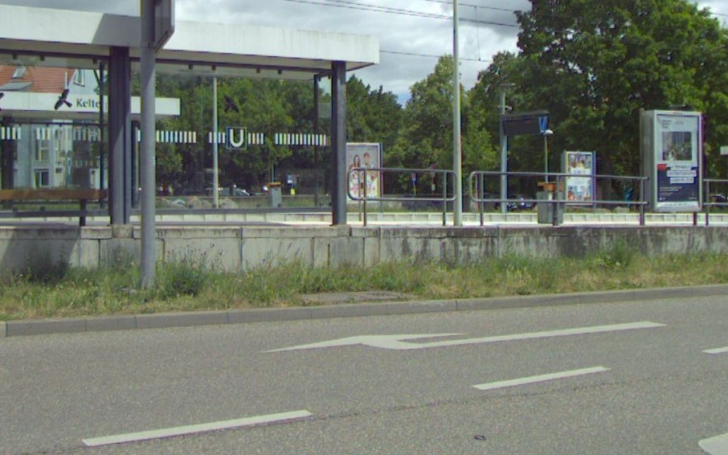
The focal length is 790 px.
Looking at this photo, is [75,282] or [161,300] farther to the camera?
[75,282]

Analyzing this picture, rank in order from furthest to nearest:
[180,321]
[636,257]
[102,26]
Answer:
1. [636,257]
2. [102,26]
3. [180,321]

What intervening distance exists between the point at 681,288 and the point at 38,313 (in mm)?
8890

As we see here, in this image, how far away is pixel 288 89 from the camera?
6694cm

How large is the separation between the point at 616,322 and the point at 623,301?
152 centimetres

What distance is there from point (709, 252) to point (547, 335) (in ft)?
27.3

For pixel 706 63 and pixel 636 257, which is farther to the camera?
pixel 706 63

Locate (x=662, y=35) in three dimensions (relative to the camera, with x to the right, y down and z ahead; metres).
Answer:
(14.36, -9.13, 41.99)

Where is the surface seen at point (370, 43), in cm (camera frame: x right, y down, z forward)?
(7, -278, 1252)

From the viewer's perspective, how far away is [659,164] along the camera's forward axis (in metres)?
16.4

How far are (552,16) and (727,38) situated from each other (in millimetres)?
9121

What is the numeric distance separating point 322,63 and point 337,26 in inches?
23.1

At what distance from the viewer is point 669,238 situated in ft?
54.2

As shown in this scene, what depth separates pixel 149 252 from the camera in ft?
30.3

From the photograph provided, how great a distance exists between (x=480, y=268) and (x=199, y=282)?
4.13m

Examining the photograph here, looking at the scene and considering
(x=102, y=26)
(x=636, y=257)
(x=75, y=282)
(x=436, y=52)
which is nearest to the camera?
(x=75, y=282)

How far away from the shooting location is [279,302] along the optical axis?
857 cm

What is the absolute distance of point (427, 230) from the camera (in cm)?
1338

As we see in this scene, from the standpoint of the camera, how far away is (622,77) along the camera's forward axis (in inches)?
1602

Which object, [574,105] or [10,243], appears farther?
[574,105]

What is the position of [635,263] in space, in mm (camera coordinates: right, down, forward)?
(4167, 511, 13546)

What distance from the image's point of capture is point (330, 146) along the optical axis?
1242 cm

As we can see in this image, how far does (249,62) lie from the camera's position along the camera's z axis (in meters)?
11.4
